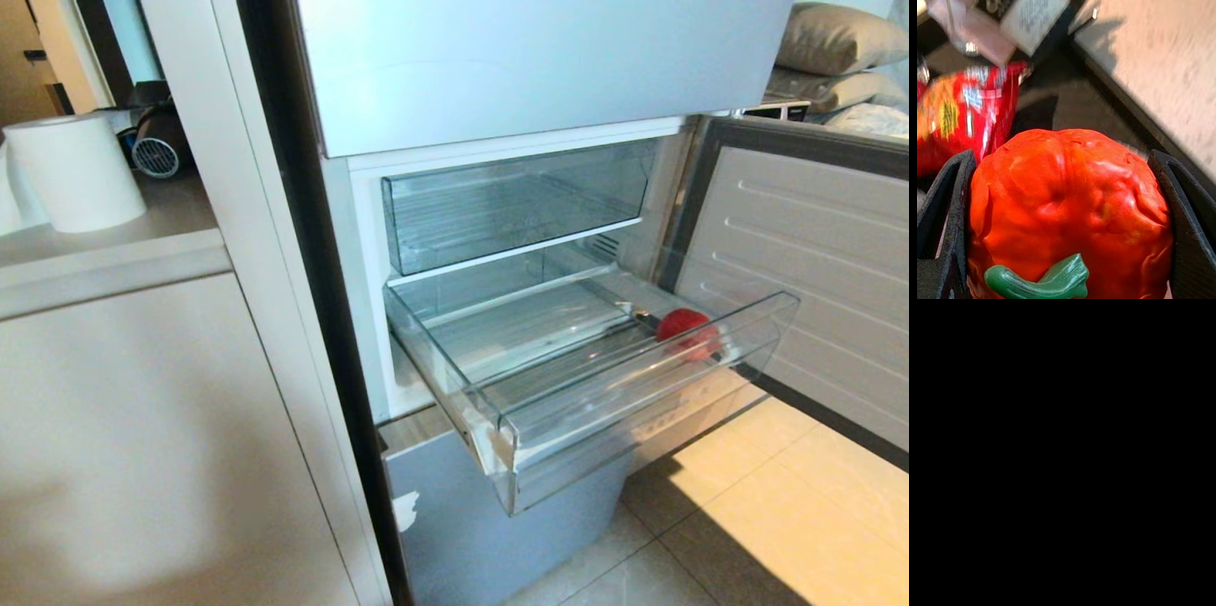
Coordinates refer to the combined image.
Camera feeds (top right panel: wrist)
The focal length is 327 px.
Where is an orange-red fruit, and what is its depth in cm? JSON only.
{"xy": [1066, 211], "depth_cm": 8.3}
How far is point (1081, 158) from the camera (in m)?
0.085
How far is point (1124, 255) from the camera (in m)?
0.080
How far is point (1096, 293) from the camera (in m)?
0.082
